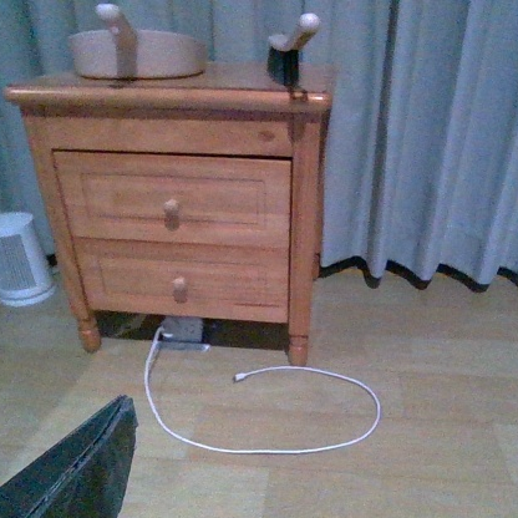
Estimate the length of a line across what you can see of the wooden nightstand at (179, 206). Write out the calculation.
Real size ≈ 45.4 cm
Opposite edges: (44, 198), (321, 216)
Size in the image = √((321 − 44)² + (216 − 198)²) = 278 px
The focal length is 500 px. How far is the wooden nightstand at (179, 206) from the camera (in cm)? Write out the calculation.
Distance from the camera = focal length × real size ÷ size in the image = 500 × 45.4 ÷ 278 = 81.7 cm
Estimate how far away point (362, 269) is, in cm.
135.1
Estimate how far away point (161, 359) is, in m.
1.00
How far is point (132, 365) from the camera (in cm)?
98.3
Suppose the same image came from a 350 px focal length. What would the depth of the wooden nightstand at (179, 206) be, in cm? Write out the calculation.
Distance from the camera = focal length × real size ÷ size in the image = 350 × 45.4 ÷ 278 = 57.2 cm
